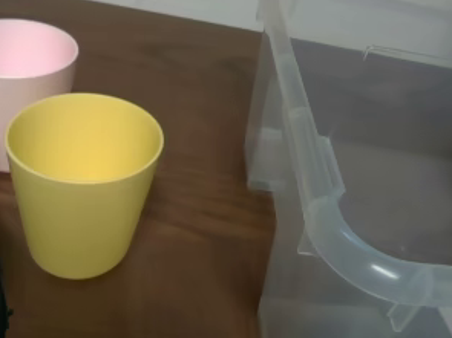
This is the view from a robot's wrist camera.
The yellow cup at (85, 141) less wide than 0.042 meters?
no
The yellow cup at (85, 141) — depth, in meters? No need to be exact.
about 0.29 meters
